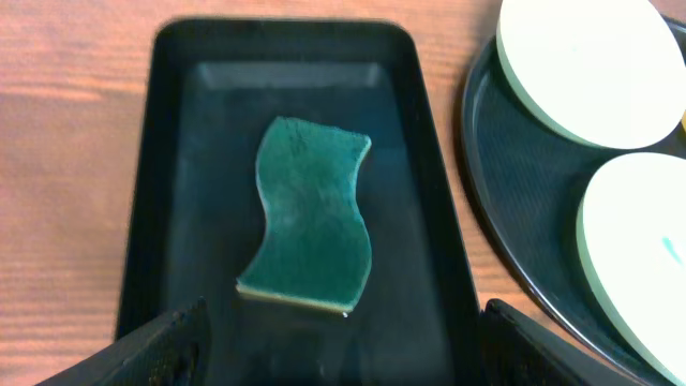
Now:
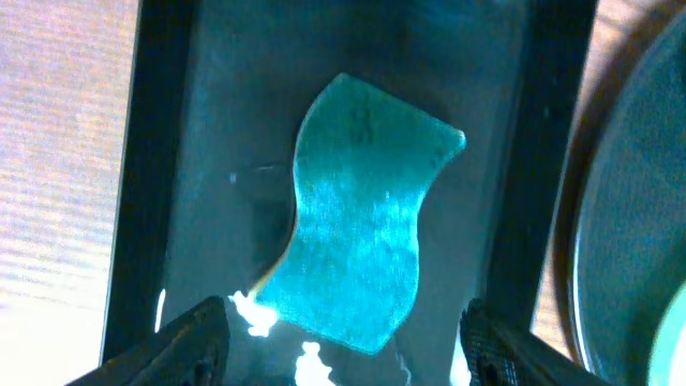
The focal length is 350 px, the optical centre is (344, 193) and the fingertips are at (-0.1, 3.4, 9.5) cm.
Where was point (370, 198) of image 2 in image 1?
[315, 188]
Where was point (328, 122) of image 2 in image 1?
[275, 146]
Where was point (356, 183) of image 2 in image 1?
[302, 180]
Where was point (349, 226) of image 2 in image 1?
[304, 210]
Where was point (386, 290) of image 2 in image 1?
[346, 251]
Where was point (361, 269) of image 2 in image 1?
[322, 239]
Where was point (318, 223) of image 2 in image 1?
[283, 214]
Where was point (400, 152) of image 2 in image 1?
[328, 155]
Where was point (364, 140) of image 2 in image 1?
[301, 151]
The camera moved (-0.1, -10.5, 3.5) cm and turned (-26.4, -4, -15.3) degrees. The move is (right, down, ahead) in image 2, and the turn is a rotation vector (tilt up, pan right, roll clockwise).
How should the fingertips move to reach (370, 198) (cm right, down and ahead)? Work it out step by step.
Same point in image 1: (315, 188)
Lens distortion: small
Corrected for the turn = (315, 188) rotated by (26.4, 4, 15.3) degrees = (364, 10)
Parallax in y = 10 - 198 = -188 px
Pixels from centre = 10 - 193 = -183 px
Depth = (focal length * move down - pixels from centre * move ahead) / parallax = (350 * (-10.5) - (-183) * 3.5) / (-188) = (-3675 - (-640.5)) / (-188) = -3034.5 / (-188) = 16.1 cm
Right of the camera = (x - centre x) * depth / focal length = (370 - 344) * 16.1 / 350 = 1.2 cm
Down from the camera = (y - centre y) * depth / focal length = (198 - 193) * 16.1 / 350 = 0.2 cm
From the fingertips = (right, down, depth) - fingertips = (1.2, 0.2, 16.1) - (-0.1, 3.4, 9.5) = (1.3, -3.2, 6.6) cm
Between the fingers? no
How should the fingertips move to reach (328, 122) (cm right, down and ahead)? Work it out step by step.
Same point in image 1: (275, 146)
Lens distortion: small
Corrected for the turn = (275, 146) rotated by (26.4, 4, 15.3) degrees = (331, -58)
Parallax in y = -58 - 122 = -180 px
Pixels from centre = -58 - 193 = -251 px
Depth = (focal length * move down - pixels from centre * move ahead) / parallax = (350 * (-10.5) - (-251) * 3.5) / (-180) = (-3675 - (-878.5)) / (-180) = -2796.5 / (-180) = 15.5 cm
Right of the camera = (x - centre x) * depth / focal length = (328 - 344) * 15.5 / 350 = -0.7 cm
Down from the camera = (y - centre y) * depth / focal length = (122 - 193) * 15.5 / 350 = -3.1 cm
From the fingertips = (right, down, depth) - fingertips = (-0.7, -3.1, 15.5) - (-0.1, 3.4, 9.5) = (-0.6, -6.5, 6.0) cm
Between the fingers? no
